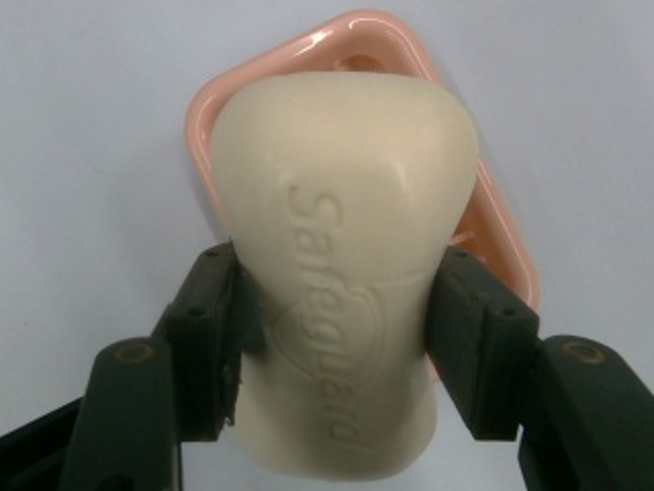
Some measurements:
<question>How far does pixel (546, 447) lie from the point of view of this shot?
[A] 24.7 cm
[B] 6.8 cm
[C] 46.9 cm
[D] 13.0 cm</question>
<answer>B</answer>
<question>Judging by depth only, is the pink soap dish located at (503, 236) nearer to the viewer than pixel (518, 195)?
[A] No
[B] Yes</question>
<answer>B</answer>
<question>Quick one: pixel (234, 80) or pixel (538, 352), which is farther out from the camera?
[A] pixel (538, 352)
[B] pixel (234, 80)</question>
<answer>B</answer>
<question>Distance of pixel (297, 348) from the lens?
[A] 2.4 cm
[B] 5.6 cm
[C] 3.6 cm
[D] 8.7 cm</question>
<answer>D</answer>
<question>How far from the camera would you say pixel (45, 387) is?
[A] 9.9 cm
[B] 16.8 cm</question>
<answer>B</answer>
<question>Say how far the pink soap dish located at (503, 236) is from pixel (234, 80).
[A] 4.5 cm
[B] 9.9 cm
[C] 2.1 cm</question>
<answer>B</answer>
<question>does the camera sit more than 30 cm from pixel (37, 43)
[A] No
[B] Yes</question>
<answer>A</answer>
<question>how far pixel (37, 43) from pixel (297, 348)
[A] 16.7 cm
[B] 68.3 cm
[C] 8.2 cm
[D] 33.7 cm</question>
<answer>A</answer>
